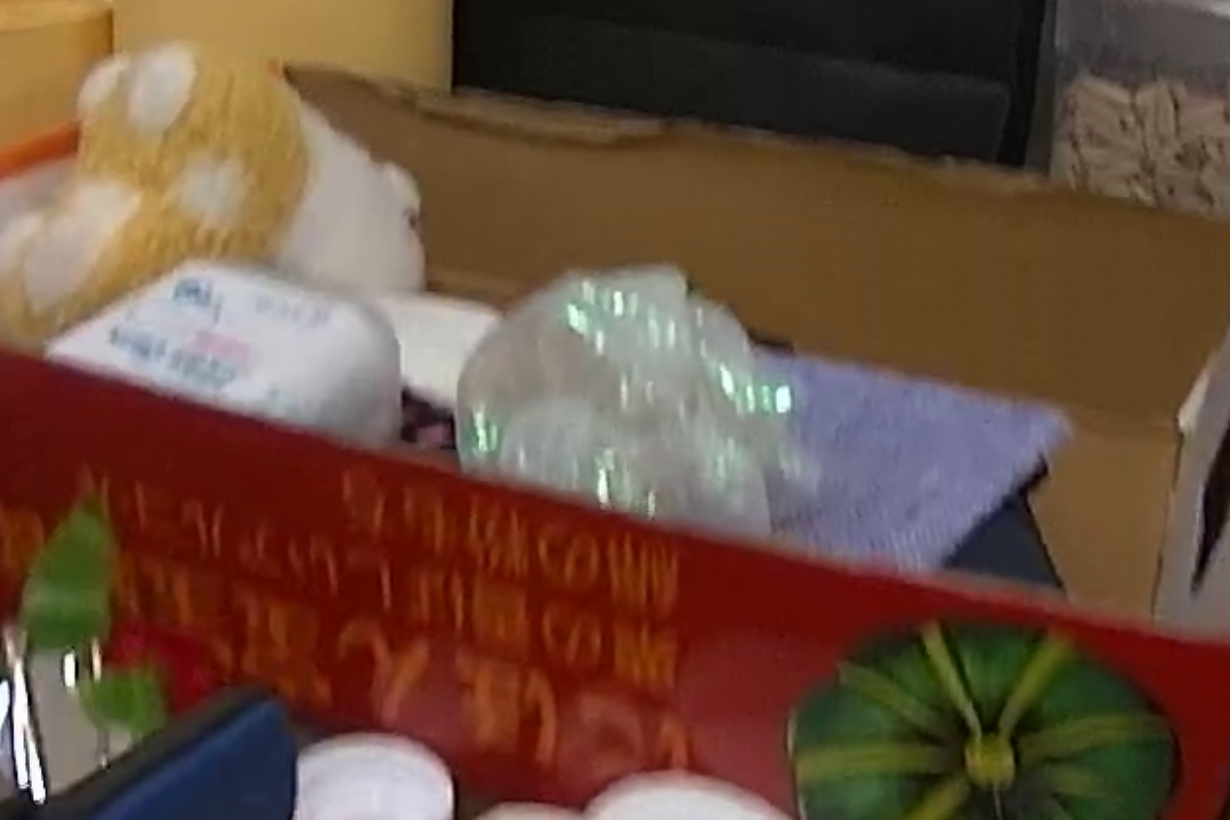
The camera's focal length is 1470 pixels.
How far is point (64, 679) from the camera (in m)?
0.21
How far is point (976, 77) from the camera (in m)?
0.58
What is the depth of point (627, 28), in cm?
62.1
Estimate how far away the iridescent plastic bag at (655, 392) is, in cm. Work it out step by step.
Real size: about 5.9 cm
Endpoints: (482, 343), (793, 432)
Size in pixels = sqrt((793 - 482)^2 + (432 - 343)^2) = 323 px
Depth = focal length * real size / size in pixels = 1470 * 5.9 / 323 = 26.9 cm
